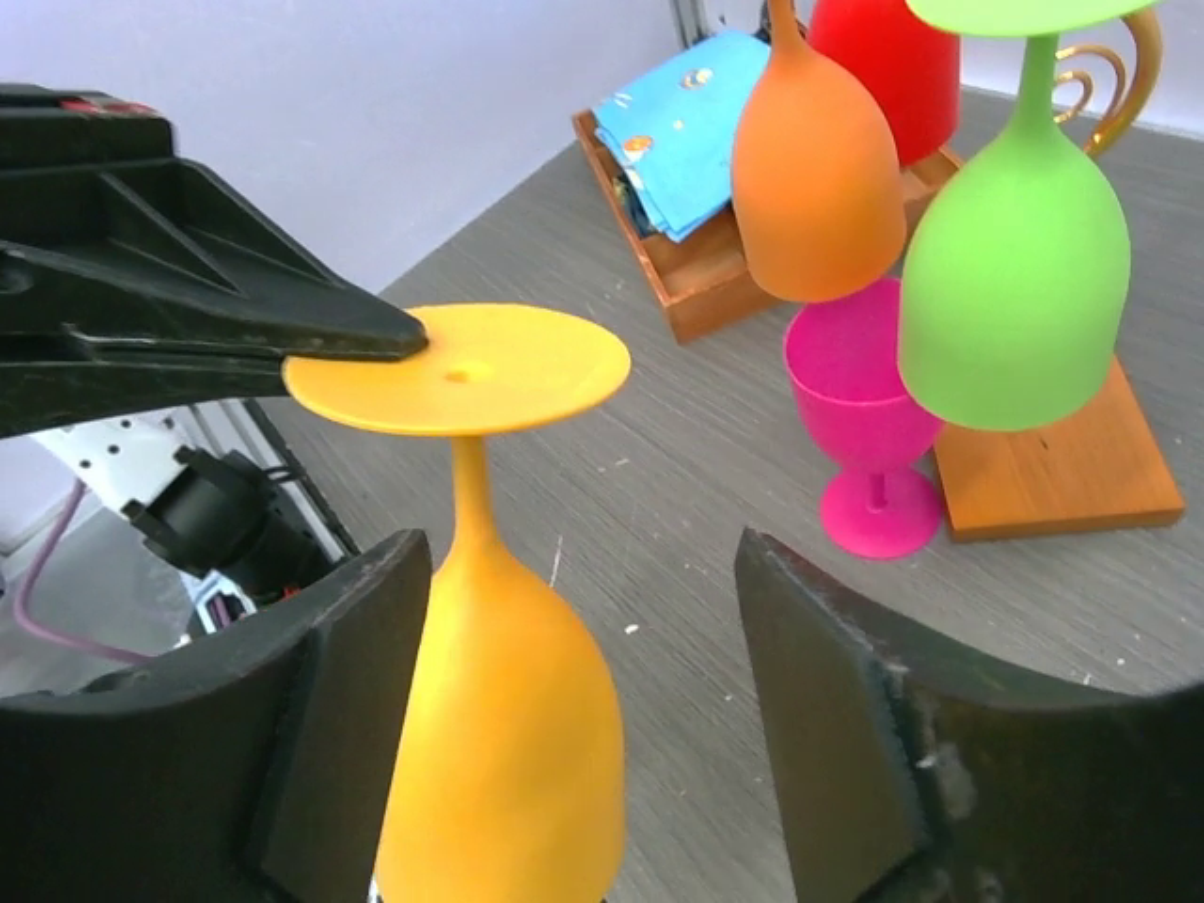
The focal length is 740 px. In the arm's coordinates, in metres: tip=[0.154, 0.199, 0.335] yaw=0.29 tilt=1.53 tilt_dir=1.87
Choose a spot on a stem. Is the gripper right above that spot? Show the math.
Stem: pixel (471, 459)
Where the gripper would land: (778, 846)
Offset right in the image ≈ -0.028 m
Offset up in the image ≈ 0.029 m
Image right, in the arm's axes = (cos(yaw), sin(yaw)) = (cos(0.29), sin(0.29)) = (0.958, 0.286)
Image up, in the arm's axes = (-sin(yaw), cos(yaw)) = (-0.286, 0.958)
Move = offset right · image right + offset up · image up = -0.028 · (0.958, 0.286) + 0.029 · (-0.286, 0.958) = (-0.035, 0.020) m
Target = tip + move = (0.154, 0.199) + (-0.035, 0.020) = (0.119, 0.219) m
Length of the move = √((-0.035)² + 0.020²) = 0.040 m
Lined up (within 0.02 m)? 0.040 ≥ 0.02, so no
